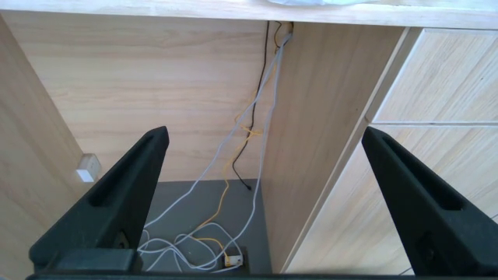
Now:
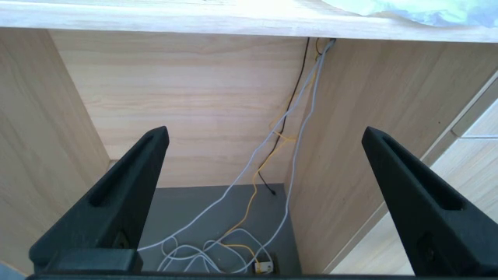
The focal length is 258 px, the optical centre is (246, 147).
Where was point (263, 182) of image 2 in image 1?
[238, 177]
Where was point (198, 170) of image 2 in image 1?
[173, 165]
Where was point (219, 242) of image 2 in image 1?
[191, 235]
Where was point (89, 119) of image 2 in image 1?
[58, 112]
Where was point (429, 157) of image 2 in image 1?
[351, 145]
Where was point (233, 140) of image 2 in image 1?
[204, 134]
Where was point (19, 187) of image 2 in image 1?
out of view
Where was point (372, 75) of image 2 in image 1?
[315, 66]
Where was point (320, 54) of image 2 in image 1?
[278, 47]
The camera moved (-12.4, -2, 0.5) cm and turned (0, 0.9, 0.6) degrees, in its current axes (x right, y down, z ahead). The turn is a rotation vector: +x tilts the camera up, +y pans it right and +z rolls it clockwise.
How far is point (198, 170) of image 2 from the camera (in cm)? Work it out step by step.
Same point in image 1: (173, 165)
Lens distortion: small
Without the rotation = (173, 165) rotated by (0, -0.9, -0.6) degrees = (169, 166)
Parallax in x = 169 - 198 = -29 px
Pixels from centre = 169 - 246 = -77 px
Depth = (focal length × move right - pixels from centre × move ahead) / parallax = (258 × (-12.4) - (-77) × 0.5) / (-29) = (-3199.2 - (-38.5)) / (-29) = -3160.7 / (-29) = 109.0 cm
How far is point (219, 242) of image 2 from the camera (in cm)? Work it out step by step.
Same point in image 1: (191, 235)
Lens distortion: small
Without the rotation = (191, 235) rotated by (0, -0.9, -0.6) degrees = (188, 236)
Parallax in x = 188 - 219 = -31 px
Pixels from centre = 188 - 246 = -58 px
Depth = (focal length × move right - pixels from centre × move ahead) / parallax = (258 × (-12.4) - (-58) × 0.5) / (-31) = (-3199.2 - (-29)) / (-31) = -3170.2 / (-31) = 102.3 cm
